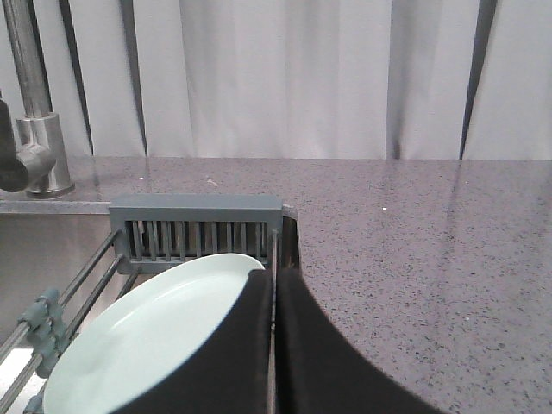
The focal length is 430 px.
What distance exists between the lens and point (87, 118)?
0.637 meters

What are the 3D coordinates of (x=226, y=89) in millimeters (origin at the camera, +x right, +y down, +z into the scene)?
(-71, -146, 596)

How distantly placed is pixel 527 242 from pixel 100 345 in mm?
386

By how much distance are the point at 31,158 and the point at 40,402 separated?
25.5cm

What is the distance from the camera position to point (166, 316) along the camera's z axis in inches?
14.35

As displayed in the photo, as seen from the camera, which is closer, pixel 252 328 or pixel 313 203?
pixel 252 328

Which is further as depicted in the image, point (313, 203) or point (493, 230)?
point (313, 203)

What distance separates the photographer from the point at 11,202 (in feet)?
1.586

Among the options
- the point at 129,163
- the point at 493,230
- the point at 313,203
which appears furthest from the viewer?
the point at 129,163

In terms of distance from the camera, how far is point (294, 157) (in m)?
0.628

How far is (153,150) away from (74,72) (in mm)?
153

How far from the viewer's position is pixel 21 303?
527 millimetres

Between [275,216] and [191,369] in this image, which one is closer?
[191,369]

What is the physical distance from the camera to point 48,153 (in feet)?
1.551

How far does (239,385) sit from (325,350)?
0.019 m

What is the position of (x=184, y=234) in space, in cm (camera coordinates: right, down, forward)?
(-10.2, 4.5, 46.8)

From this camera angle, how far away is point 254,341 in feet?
0.260

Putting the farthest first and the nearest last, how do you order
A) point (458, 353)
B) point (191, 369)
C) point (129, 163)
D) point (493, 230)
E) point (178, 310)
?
point (129, 163), point (493, 230), point (178, 310), point (458, 353), point (191, 369)

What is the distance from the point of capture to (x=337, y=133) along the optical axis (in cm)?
61.2

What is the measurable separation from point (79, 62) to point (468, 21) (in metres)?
0.518

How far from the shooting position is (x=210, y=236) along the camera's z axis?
47.0 cm

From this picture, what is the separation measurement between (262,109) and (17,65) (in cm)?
29.5

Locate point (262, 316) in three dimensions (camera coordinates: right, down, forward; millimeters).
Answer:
(-3, 26, 89)
